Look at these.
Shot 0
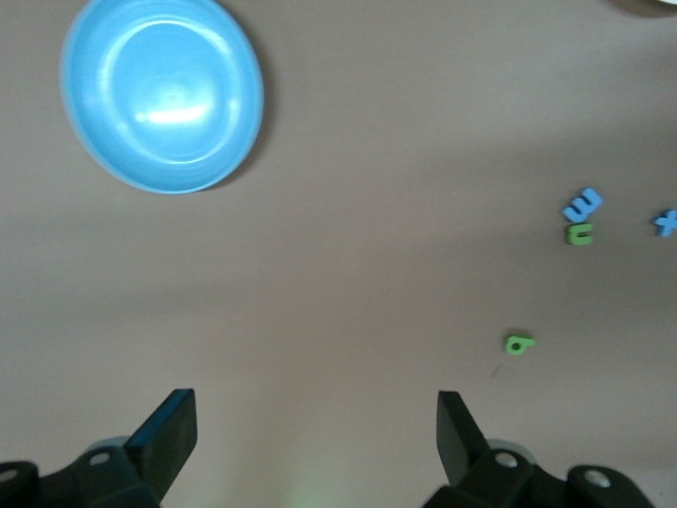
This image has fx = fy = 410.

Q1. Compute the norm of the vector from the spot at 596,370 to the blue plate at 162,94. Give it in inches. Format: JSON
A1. {"answer_in": 24}

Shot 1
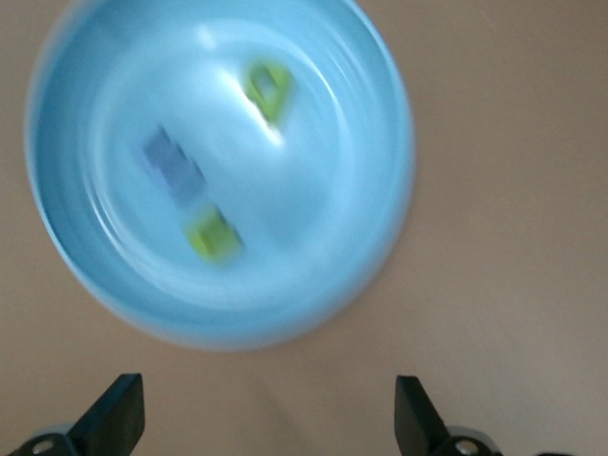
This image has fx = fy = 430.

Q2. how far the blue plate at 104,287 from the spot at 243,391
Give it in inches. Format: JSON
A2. {"answer_in": 4}

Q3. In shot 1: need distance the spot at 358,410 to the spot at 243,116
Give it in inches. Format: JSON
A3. {"answer_in": 7}

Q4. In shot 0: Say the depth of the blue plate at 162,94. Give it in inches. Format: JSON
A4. {"answer_in": 17}

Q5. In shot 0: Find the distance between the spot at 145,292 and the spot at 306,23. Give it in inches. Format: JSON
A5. {"answer_in": 14}

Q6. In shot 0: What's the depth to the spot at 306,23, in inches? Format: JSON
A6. {"answer_in": 16}

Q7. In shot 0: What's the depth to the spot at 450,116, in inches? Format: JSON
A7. {"answer_in": 17}

